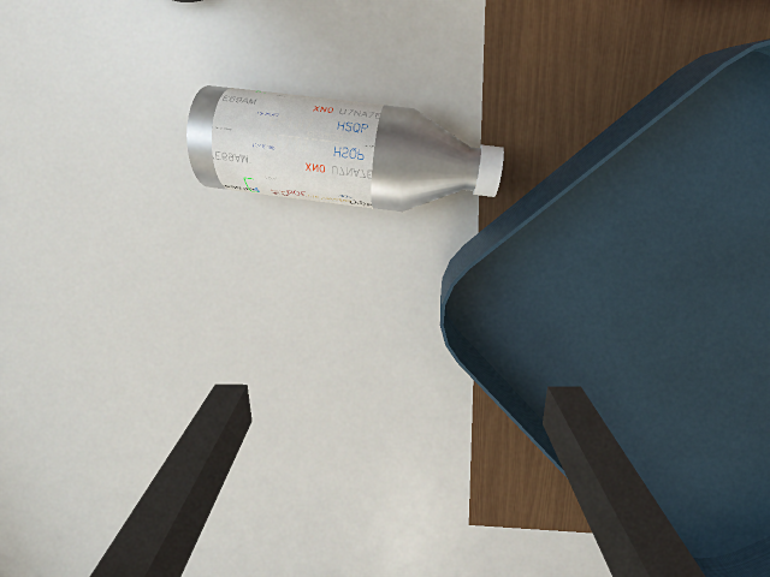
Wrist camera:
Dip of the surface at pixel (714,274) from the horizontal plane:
0°
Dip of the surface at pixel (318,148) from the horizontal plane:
9°
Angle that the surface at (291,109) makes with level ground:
49°
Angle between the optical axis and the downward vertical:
22°
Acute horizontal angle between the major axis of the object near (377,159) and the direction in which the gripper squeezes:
6°
